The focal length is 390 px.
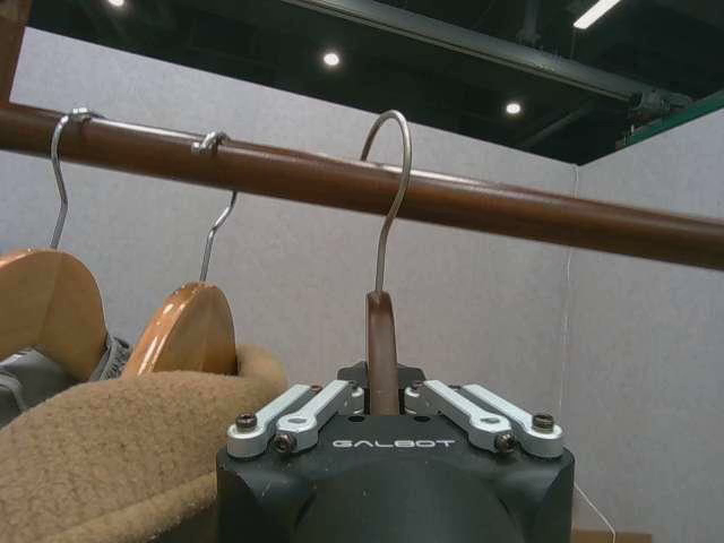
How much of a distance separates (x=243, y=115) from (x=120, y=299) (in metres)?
0.415

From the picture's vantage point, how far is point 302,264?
766 millimetres

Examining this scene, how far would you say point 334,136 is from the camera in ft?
2.572

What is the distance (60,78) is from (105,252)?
32.9cm

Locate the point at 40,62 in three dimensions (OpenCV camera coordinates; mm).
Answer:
(-582, -378, 698)

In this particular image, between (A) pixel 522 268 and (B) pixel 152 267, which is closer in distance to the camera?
(B) pixel 152 267

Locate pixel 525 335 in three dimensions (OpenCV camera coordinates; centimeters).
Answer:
(35.8, 14.0, 85.2)

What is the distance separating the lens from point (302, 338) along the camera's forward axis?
75.8cm

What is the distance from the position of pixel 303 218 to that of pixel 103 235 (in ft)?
1.205

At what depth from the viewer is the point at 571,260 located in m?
0.883

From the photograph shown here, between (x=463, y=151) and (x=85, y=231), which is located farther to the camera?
(x=463, y=151)

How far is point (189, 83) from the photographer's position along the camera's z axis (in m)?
0.743

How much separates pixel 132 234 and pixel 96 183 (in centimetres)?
11.5

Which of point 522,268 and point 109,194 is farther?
point 522,268

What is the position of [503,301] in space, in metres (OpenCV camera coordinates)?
(0.309, 0.065, 0.846)

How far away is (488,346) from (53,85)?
97.7 cm

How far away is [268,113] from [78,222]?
405mm

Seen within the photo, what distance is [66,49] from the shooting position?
70.6cm

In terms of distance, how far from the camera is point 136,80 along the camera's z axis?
726mm

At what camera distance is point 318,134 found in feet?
2.552

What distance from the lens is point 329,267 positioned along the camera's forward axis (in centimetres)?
77.4
